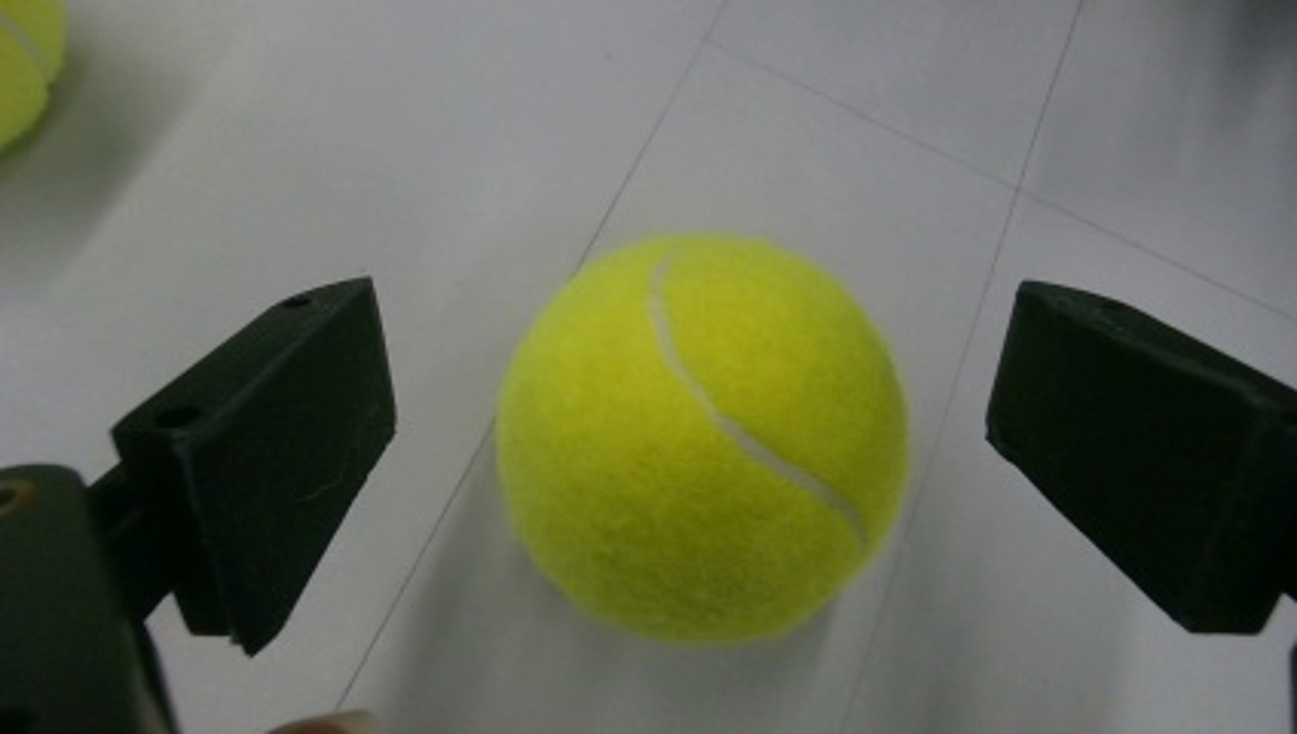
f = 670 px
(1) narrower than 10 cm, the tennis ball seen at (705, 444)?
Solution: Yep.
